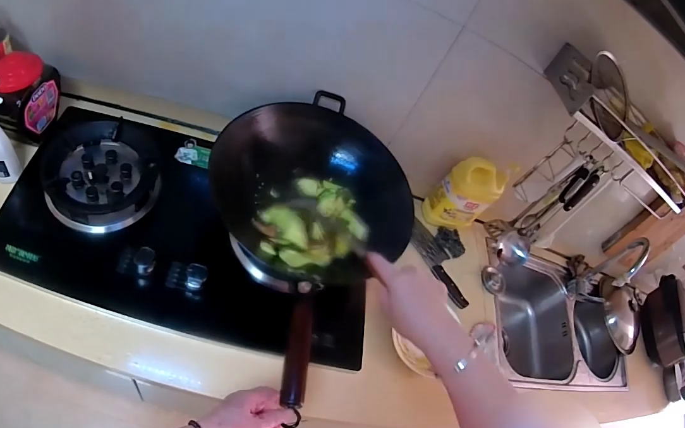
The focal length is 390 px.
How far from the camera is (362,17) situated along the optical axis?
64.2cm

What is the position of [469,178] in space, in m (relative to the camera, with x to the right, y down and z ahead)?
(0.291, -0.079, 0.854)

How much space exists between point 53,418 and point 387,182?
1126mm

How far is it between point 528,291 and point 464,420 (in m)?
1.022

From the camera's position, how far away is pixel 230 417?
36.8 cm

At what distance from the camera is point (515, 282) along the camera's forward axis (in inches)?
51.52

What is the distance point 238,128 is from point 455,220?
572 mm

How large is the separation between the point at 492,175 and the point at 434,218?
18.7 centimetres

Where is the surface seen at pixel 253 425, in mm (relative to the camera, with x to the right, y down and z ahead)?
(-88, 234, 378)

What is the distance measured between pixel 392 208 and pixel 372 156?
10.9cm

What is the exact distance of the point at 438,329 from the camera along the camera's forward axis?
1.347 ft

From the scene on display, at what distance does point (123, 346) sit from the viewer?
53.4 cm

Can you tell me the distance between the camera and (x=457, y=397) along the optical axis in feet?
1.270

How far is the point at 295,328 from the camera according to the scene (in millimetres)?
492

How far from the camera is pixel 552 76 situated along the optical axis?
659 millimetres

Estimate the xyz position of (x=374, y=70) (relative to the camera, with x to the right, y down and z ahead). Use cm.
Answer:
(7.1, -27.7, 73.0)

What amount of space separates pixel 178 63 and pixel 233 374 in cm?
65.2

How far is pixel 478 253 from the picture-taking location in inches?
39.50
